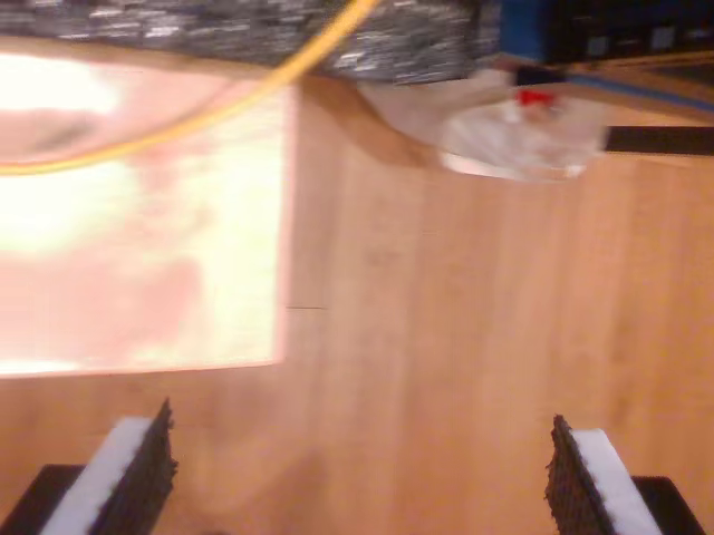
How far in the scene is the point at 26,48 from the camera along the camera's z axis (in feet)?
1.013

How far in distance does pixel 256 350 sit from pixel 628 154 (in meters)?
0.325

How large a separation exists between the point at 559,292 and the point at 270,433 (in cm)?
24.4

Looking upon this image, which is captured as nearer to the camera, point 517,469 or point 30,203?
point 30,203

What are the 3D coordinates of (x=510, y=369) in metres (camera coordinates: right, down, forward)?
(0.110, 0.079, 0.514)

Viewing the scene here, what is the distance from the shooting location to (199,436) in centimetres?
40.6

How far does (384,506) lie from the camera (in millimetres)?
482

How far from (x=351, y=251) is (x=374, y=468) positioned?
0.156 metres

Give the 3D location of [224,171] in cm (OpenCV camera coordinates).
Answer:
(-7.6, -5.1, 36.7)

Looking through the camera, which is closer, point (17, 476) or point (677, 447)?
point (17, 476)

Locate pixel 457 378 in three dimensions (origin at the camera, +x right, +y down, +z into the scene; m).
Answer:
(0.067, 0.082, 0.492)

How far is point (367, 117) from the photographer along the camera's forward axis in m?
0.417

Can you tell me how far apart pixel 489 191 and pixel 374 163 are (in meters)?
0.094

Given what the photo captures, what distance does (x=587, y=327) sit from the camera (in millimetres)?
544

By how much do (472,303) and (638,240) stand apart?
166 millimetres

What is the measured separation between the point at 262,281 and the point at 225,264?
25mm

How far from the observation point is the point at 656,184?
0.549 m

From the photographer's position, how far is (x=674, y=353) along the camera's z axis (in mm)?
601

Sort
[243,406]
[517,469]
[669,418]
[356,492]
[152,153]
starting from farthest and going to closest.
[669,418], [517,469], [356,492], [243,406], [152,153]

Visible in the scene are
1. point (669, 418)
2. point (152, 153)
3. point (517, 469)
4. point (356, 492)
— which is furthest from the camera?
point (669, 418)

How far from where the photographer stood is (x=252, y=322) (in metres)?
0.393

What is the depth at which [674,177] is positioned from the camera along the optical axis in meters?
0.557

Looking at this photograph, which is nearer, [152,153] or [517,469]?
[152,153]
